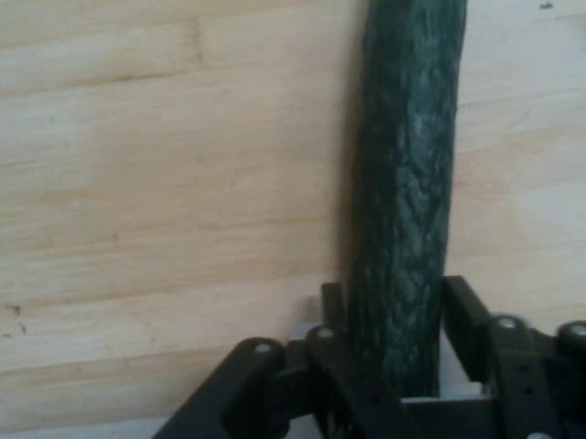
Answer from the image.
Input: Pixel (287,144) — depth, in centimetres? Leave out the unit.
Output: 21.9
Input: Pixel (170,347) is how far from the camera, in centimetres? Leave out the unit.
Output: 21.2
Input: Please tell me the depth of pixel (233,101) as seen from the camera. Use centimetres. Leave out the unit.
Output: 22.3
Input: Depth to pixel (6,215), please. Use centimetres. Leave out the unit.
Output: 22.4
Input: Does pixel (262,81) sit beyond the 40 centimeters mark from the camera?
Output: nope
Input: Let me know the depth of pixel (549,175). Use centimetres. Leave out the unit.
Output: 21.1
Input: distance from camera to pixel (164,69), in centimetres? Leave out the unit.
Output: 22.7
Input: Pixel (233,101) from pixel (549,175), distance, in centimetres? Leave out the unit.
Output: 12.6
